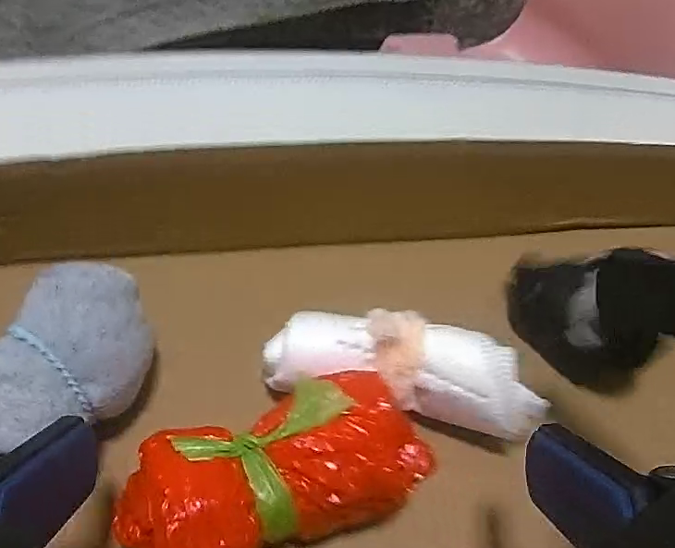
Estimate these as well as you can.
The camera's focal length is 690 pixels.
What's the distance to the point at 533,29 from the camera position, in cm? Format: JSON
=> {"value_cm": 77.2}
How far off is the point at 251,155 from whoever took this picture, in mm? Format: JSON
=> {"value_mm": 211}
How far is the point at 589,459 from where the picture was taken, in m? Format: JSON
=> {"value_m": 0.114}
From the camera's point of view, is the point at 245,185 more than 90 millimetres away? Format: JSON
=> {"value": true}
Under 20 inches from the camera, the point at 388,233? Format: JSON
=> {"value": true}
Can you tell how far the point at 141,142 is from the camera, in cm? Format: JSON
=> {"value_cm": 27.4}
